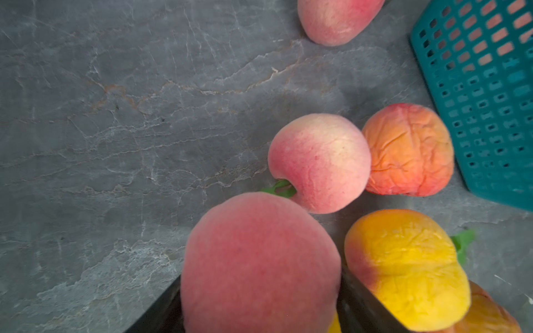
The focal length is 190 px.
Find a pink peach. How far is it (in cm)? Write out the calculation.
Location: (319, 153)
Endpoints: (292, 185), (359, 130)
Size in the image = sqrt((359 - 292)^2 + (185 - 130)^2) = 87 px
Real size: about 5.7 cm
Distance from the camera = focal length * real size / size in the image = 190 * 5.7 / 87 = 12.4 cm
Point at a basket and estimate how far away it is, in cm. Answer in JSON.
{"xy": [470, 37], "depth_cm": 15.5}
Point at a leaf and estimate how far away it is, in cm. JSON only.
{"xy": [465, 237], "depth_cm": 14.0}
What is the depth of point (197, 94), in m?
0.17
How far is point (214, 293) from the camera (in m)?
0.06
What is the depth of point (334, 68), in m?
0.20
